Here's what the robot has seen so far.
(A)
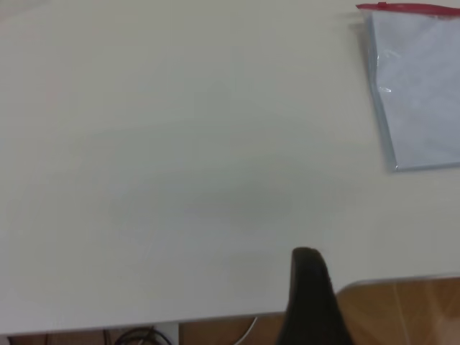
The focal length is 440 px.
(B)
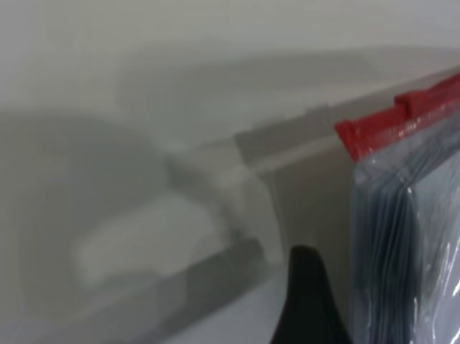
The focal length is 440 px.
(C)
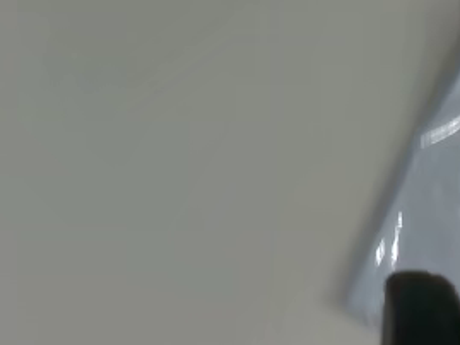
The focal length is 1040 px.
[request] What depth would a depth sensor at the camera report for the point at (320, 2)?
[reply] 68.5 centimetres.
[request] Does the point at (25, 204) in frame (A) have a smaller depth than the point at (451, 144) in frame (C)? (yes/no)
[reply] Yes.
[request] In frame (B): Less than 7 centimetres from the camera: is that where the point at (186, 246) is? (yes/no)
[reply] No.
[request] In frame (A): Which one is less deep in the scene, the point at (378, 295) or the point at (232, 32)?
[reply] The point at (232, 32).
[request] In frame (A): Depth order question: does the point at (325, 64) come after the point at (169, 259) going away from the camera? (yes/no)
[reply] Yes.
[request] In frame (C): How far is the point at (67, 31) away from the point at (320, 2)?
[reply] 16.7 centimetres.
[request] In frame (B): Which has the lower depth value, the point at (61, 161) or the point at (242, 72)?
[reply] The point at (61, 161).
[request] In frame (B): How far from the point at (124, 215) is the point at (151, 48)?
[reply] 4.9 centimetres.
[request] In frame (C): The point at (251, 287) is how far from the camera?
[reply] 64.4 centimetres.
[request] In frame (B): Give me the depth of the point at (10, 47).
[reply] 11.0 centimetres.
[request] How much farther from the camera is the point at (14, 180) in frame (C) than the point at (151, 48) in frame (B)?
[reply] 52.7 centimetres.
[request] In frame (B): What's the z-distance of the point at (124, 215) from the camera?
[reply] 12.4 centimetres.
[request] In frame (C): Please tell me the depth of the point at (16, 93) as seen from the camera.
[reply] 66.9 centimetres.
